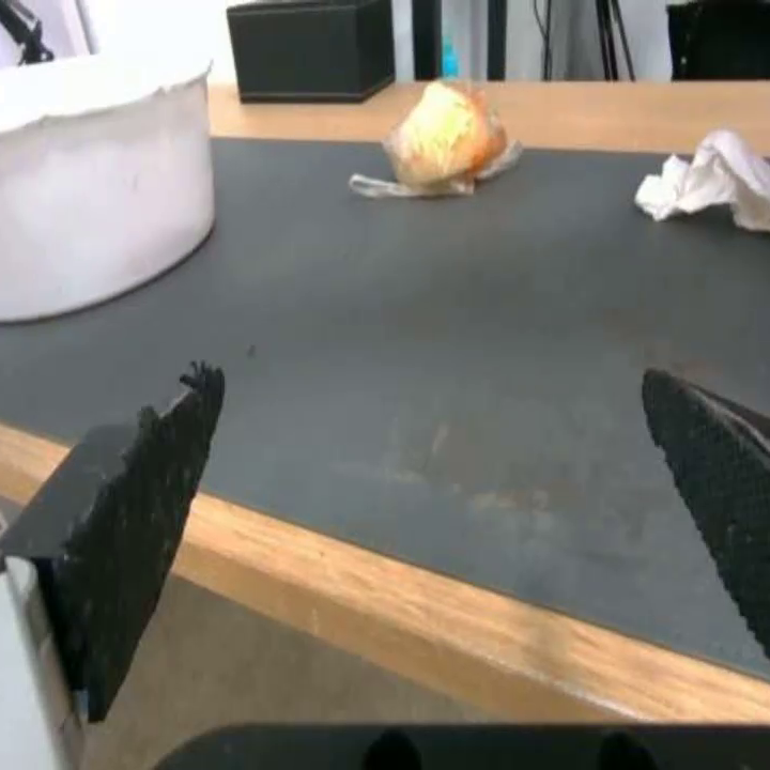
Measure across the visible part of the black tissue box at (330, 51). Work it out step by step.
Actual size ≈ 22.7 cm
Opposite edges: (232, 51), (394, 51)
Size in the image = 394 − 232 = 162 px
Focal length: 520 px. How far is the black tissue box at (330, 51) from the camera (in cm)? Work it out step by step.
Depth = focal length × actual size / size in the image = 520 × 22.7 / 162 = 72.9 cm
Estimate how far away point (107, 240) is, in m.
0.32
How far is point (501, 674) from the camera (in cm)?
16.0
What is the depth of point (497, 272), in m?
0.33
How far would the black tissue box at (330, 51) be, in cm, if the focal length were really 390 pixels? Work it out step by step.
Depth = focal length × actual size / size in the image = 390 × 22.7 / 162 = 54.6 cm
